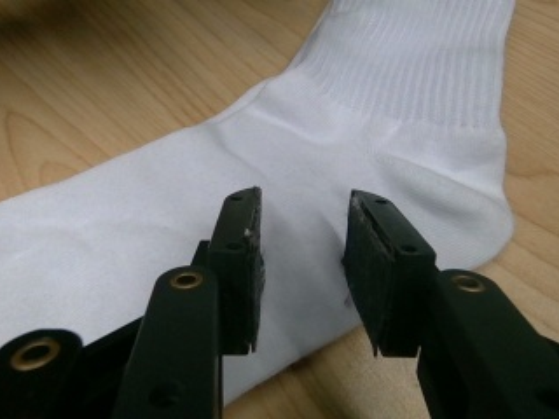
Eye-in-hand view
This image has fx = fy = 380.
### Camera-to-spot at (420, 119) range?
125 mm

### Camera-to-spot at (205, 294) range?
63 mm

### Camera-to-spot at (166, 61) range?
156 mm

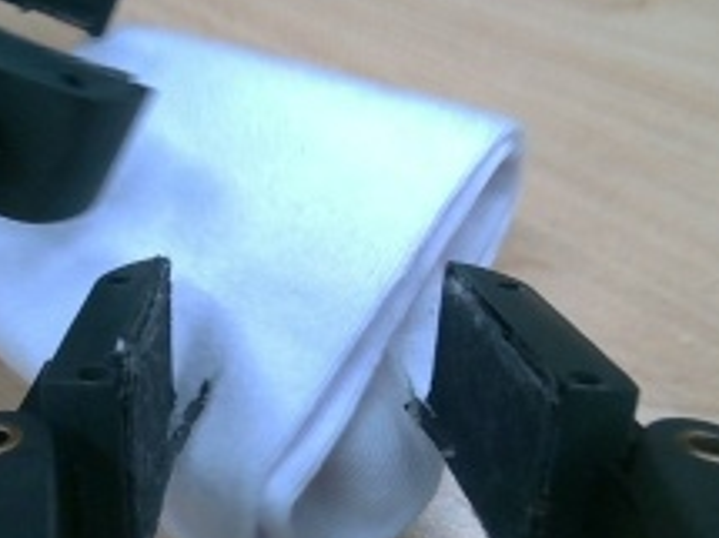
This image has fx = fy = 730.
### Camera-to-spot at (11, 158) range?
81 mm

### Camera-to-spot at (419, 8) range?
208 mm

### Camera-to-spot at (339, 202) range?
102 mm

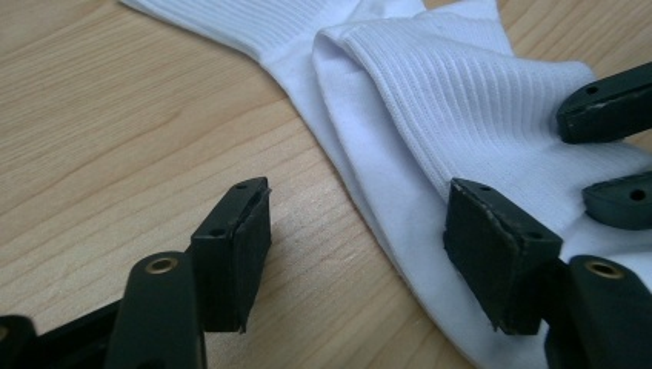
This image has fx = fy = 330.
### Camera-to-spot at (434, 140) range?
99 mm

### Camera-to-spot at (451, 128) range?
102 mm

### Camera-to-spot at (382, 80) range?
99 mm

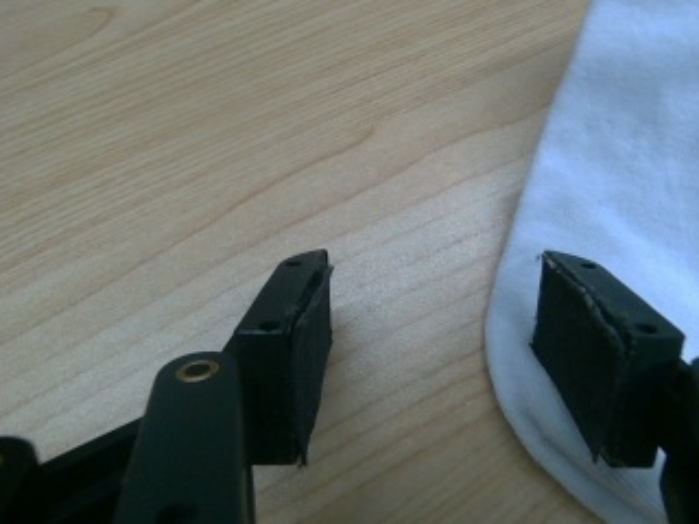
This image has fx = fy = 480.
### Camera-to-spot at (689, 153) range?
114 mm

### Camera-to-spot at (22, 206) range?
133 mm

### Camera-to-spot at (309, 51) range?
156 mm

